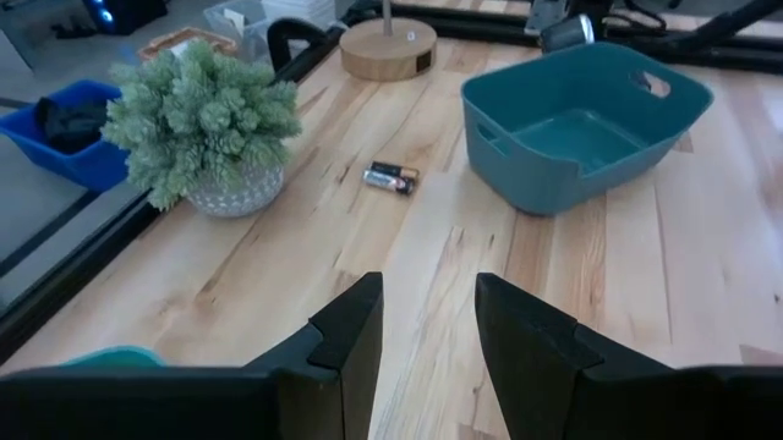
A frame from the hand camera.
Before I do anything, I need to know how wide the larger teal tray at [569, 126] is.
21.7 cm.
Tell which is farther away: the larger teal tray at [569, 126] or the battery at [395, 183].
The larger teal tray.
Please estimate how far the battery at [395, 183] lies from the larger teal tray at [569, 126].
21.9 cm.
